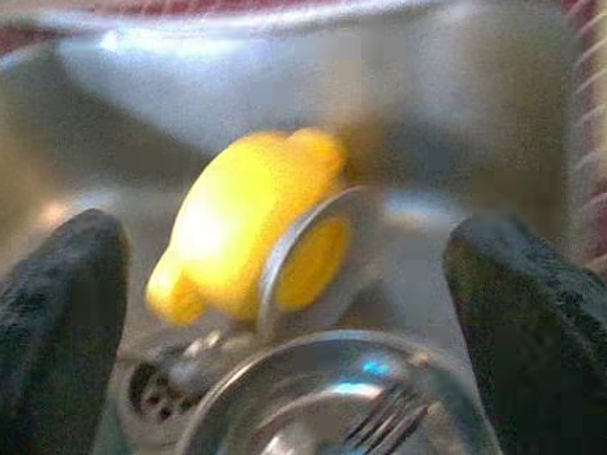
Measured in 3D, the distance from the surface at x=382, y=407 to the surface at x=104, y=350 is 179 mm.
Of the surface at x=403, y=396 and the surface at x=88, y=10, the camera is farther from the surface at x=88, y=10.
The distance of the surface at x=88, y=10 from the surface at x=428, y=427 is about 324 mm.
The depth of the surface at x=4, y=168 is 384 mm.
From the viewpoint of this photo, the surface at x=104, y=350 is 83 mm away.
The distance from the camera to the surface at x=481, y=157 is 299 mm.
